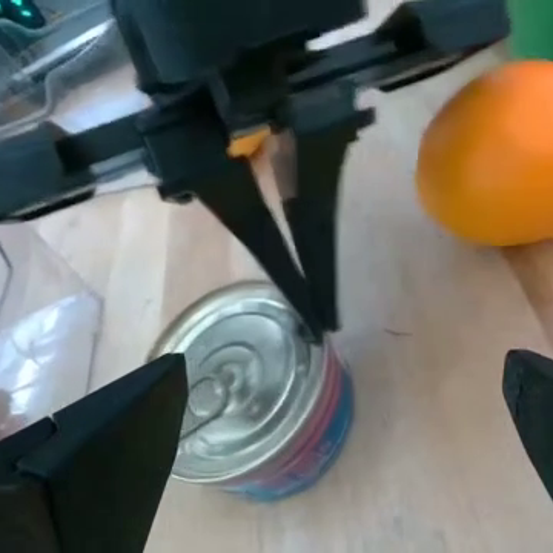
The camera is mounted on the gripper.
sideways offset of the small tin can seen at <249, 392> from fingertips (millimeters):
28 to the left
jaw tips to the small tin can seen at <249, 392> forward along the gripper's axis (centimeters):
6
